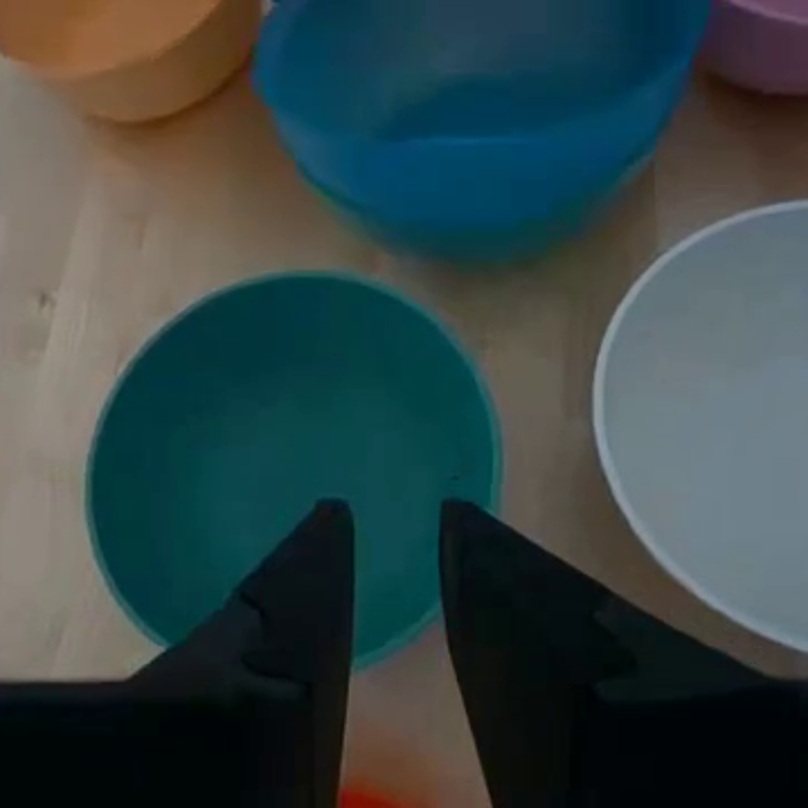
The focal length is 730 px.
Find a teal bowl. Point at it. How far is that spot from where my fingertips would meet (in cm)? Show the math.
Where the fingertips would meet: pixel (404, 538), depth ≈ 11.0 cm
Teal bowl: pixel (284, 449), depth ≈ 32.2 cm
Forward = object depth - fingertip depth = 32.2 - 11.0 = 21.2 cm
Right of the fingertips ≈ -3.3 cm
Down from the fingertips ≈ -0.2 cm
Straight-line distance = sqrt(forward^2 + right^2 + down^2) = sqrt(21.2^2 + (-3.3)^2 + (-0.2)^2) = 21.5 cm
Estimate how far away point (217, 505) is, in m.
0.312
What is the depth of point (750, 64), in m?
0.306
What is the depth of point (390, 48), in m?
0.348
